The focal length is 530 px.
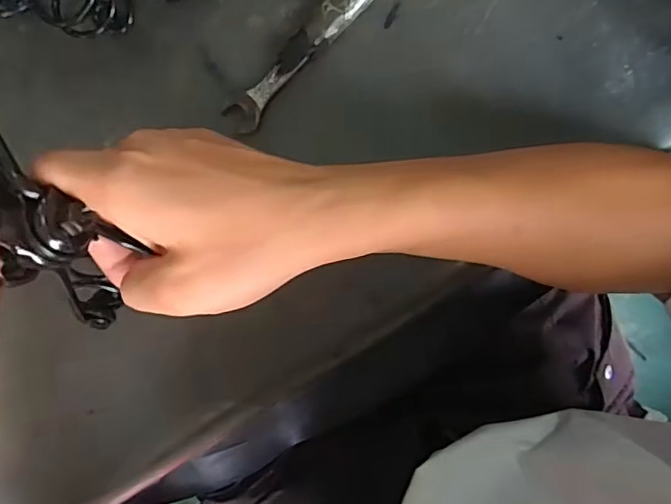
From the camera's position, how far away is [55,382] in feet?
1.230

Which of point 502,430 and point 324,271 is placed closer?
point 324,271

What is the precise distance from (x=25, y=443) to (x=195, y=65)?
0.927ft

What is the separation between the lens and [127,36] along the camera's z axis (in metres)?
0.345

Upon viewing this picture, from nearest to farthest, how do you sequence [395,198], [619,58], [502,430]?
[395,198] < [619,58] < [502,430]

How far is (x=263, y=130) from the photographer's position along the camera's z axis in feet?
1.157

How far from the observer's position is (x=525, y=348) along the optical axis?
430mm

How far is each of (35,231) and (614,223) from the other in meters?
0.277

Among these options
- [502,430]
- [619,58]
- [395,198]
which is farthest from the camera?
[502,430]

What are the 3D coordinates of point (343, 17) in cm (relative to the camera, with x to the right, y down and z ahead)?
(0.6, -14.3, 32.3)

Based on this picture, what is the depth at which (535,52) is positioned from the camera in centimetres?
32.5

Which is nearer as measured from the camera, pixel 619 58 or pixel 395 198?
pixel 395 198

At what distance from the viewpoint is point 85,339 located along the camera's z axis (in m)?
0.370

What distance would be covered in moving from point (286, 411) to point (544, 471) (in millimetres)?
212

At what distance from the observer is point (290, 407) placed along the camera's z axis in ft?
1.489

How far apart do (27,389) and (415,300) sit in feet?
0.891

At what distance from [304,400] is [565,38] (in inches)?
13.10

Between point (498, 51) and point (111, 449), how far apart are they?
37.1cm

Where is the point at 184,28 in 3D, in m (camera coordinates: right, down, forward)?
(-0.095, -0.141, 0.341)

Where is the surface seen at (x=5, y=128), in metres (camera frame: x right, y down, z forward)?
(-0.211, -0.079, 0.354)

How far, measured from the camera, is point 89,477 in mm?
387

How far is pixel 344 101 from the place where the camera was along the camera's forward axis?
1.151 ft

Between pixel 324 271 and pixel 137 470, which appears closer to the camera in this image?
pixel 324 271
